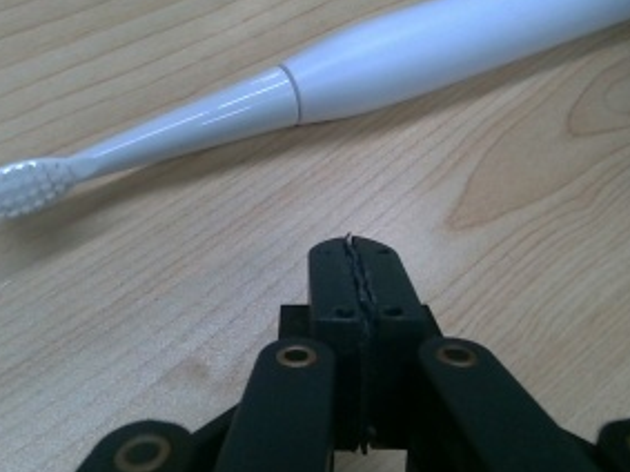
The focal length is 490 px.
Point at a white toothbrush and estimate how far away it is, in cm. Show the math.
Pixel: (424, 45)
Opposite edges: (308, 49), (331, 119)
Span in the image = √((331 − 308)² + (119 − 49)²) = 74 px
Actual span ≈ 1.9 cm
Depth = focal length × actual span ÷ span in the image = 490 × 1.9 ÷ 74 = 12.6 cm
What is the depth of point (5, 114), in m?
0.132
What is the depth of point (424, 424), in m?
0.070
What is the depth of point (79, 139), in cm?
13.1
